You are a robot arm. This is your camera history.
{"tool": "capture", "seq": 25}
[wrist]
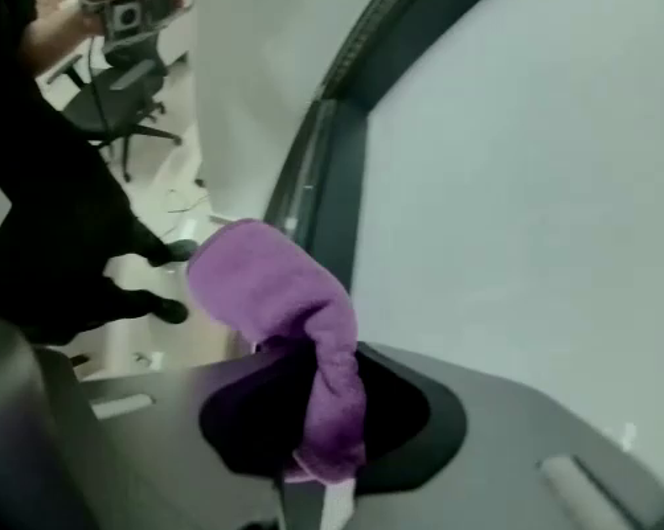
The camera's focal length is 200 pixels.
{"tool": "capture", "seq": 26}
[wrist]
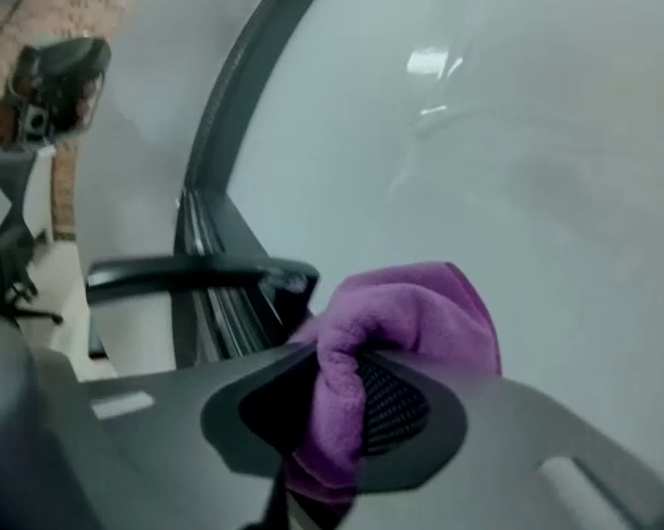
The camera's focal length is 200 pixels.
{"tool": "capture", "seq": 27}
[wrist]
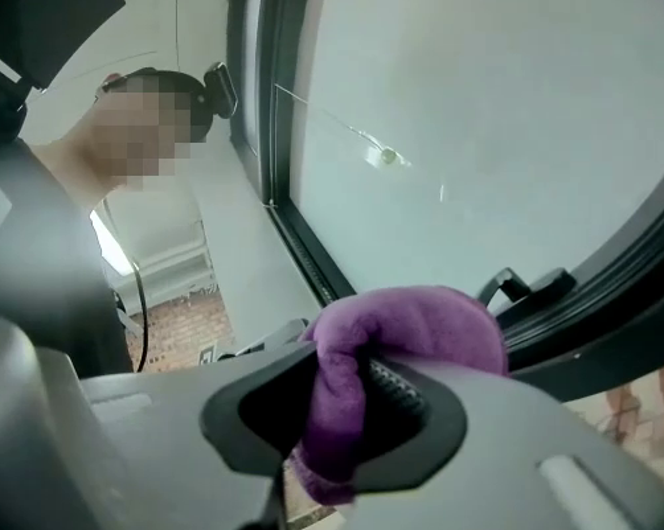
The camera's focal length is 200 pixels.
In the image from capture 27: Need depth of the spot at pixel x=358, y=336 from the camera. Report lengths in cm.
9.5

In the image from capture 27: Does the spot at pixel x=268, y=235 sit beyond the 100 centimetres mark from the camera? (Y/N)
N

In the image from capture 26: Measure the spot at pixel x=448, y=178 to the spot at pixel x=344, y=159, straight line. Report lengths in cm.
9.8

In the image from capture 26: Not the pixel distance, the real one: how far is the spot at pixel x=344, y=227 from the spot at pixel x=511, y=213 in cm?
12.4

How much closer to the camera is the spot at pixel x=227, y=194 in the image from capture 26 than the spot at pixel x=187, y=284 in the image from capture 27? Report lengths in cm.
149.5

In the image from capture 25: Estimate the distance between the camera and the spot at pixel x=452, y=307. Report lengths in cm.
11.2

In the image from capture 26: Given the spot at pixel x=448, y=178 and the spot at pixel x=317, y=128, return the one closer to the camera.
spot at pixel x=448, y=178

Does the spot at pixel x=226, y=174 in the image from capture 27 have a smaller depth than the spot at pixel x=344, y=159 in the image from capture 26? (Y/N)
N

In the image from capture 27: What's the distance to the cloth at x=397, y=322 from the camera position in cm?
9.7

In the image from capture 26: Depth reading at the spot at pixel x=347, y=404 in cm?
8.4

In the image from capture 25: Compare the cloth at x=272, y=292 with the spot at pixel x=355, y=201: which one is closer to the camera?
cloth at x=272, y=292

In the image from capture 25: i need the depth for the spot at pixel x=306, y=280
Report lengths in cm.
9.6

